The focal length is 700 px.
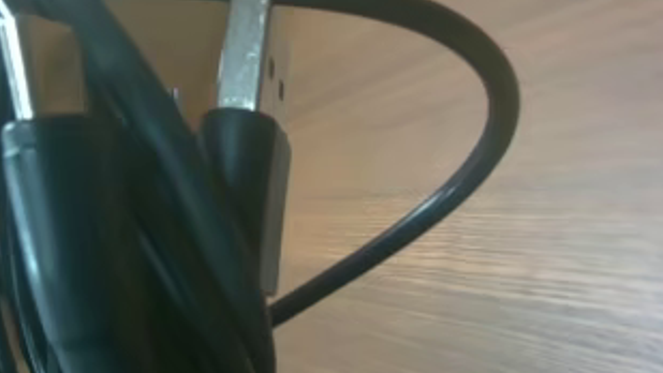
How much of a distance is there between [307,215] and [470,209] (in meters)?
0.185

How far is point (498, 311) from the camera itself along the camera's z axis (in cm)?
33.6

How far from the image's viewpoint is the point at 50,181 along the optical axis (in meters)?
0.064

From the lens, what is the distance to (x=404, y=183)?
17.33 inches

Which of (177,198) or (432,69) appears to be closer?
(177,198)

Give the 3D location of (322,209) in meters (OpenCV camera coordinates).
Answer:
(-0.008, 0.016, 0.522)

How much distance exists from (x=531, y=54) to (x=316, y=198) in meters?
0.207

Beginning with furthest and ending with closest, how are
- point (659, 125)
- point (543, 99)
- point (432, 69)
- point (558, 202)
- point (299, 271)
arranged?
point (299, 271), point (432, 69), point (543, 99), point (558, 202), point (659, 125)

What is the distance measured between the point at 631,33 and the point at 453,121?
0.114m

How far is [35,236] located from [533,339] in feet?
0.917

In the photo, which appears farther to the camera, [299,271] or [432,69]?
[299,271]

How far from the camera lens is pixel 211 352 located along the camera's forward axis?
0.073m

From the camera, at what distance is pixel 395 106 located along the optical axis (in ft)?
1.580

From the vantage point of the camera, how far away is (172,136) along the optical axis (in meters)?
0.073

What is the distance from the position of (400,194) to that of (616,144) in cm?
15.1

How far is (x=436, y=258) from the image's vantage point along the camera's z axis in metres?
0.387

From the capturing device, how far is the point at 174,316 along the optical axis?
7.2 centimetres

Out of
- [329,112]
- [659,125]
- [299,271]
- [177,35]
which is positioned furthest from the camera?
[177,35]

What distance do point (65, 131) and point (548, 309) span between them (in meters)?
0.277

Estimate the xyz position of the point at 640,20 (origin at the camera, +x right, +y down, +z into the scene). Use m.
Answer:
(0.133, -0.073, 0.326)

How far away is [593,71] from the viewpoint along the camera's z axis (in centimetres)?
33.8

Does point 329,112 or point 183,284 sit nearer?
point 183,284

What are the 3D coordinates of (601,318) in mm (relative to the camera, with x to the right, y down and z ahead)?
(102, 50, 289)
